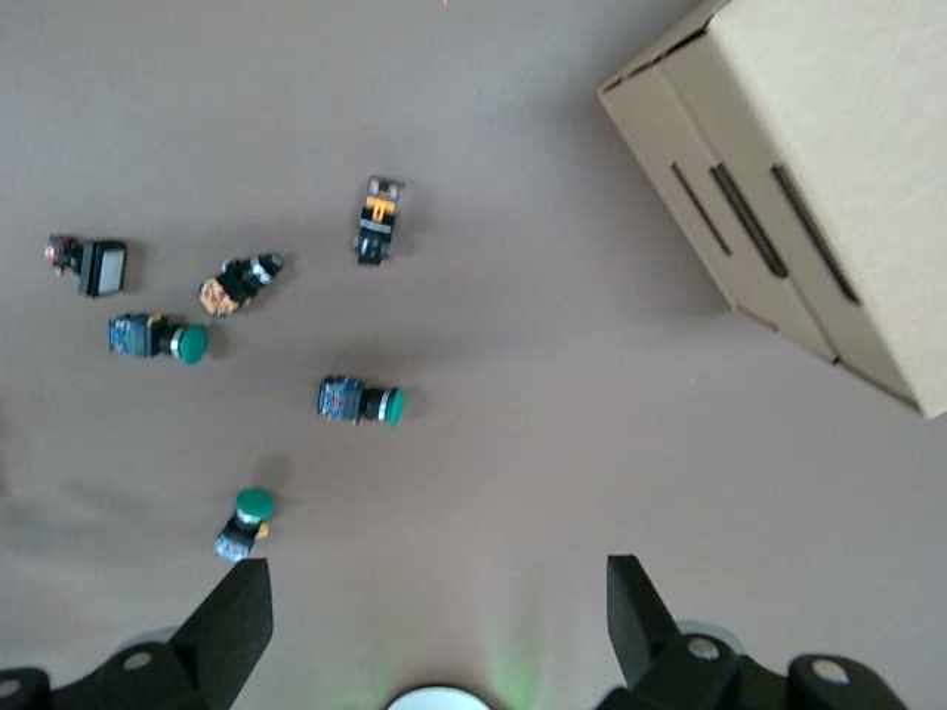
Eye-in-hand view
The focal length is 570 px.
Is the green buttons at (360, 403) to the gripper's left or to its right? Left
Which way should the end effector shift to line up with the cardboard box at (829, 179), left or right? Right
By how much should the gripper move forward to bring its tips level with the green buttons at (360, 403)? 393mm
By how much should the gripper move forward to bring its tips level with the cardboard box at (829, 179)? 121mm
